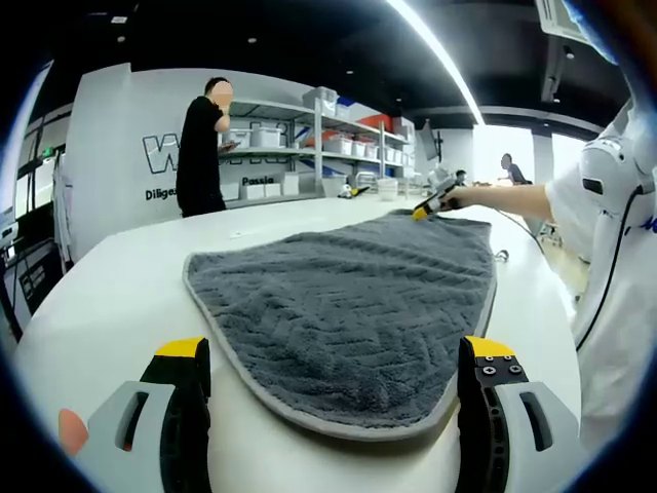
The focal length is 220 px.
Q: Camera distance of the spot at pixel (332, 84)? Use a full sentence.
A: In camera coordinates, the spot at pixel (332, 84) has a depth of 116.5 inches.
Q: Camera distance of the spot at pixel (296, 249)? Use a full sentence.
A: In camera coordinates, the spot at pixel (296, 249) has a depth of 12.6 inches.
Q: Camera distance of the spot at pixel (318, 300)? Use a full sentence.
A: In camera coordinates, the spot at pixel (318, 300) has a depth of 7.2 inches.
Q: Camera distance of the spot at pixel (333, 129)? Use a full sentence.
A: In camera coordinates, the spot at pixel (333, 129) has a depth of 134.2 inches.
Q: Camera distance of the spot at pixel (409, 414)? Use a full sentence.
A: In camera coordinates, the spot at pixel (409, 414) has a depth of 2.7 inches.
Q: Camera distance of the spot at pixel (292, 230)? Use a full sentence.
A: In camera coordinates, the spot at pixel (292, 230) has a depth of 19.0 inches.
